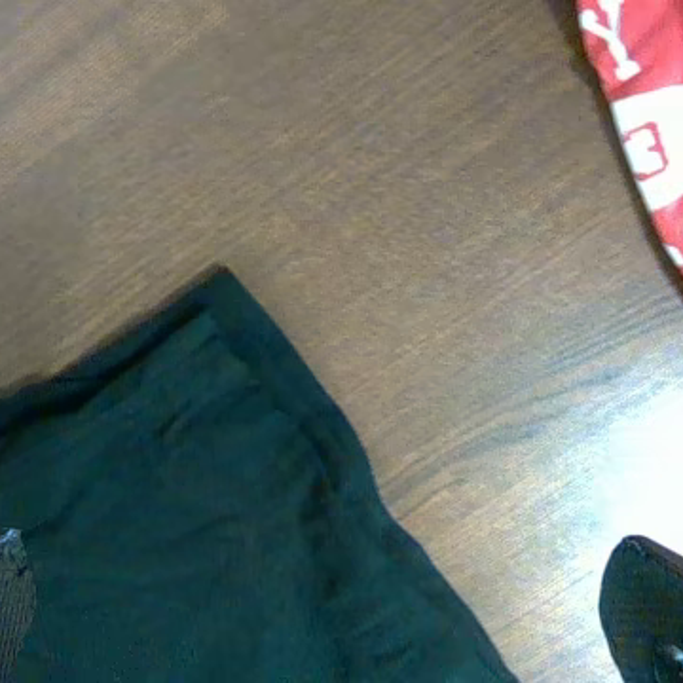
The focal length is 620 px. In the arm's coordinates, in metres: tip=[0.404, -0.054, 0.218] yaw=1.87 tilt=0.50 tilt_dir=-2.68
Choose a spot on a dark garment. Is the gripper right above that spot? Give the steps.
Dark garment: pixel (171, 467)
Going straight down, the gripper lands at: (356, 434)
Error right in the image ≈ -0.098 m
Error up in the image ≈ -0.019 m
Image right, in the arm's axes = (cos(yaw), sin(yaw)) = (cos(1.87), sin(1.87)) = (-0.295, 0.956)
Image up, in the arm's axes = (-sin(yaw), cos(yaw)) = (-0.956, -0.295)
Move = error right × image right + error up × image up = -0.098 × (-0.295, 0.956) + (-0.019) × (-0.956, -0.295) = (0.047, -0.088) m
Target = tip + move = (0.404, -0.054) + (0.047, -0.088) = (0.451, -0.142) m
Length of the move = √(0.047² + (-0.088)²) = 0.100 m
Lined up (within 0.02 m)? 0.100 ≥ 0.02, so no
